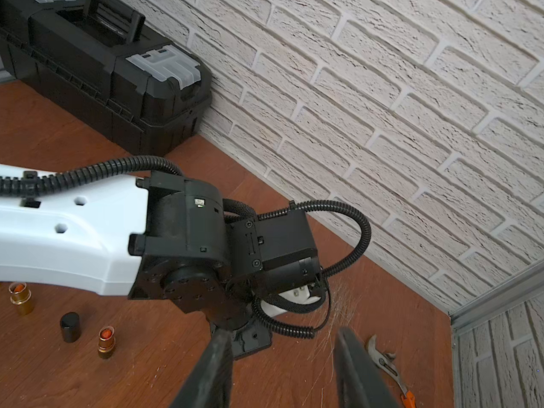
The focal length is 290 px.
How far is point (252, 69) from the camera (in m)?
0.653
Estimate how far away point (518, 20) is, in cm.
43.4
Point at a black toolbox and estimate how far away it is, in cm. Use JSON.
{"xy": [77, 44], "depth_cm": 51.8}
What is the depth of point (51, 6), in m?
0.551
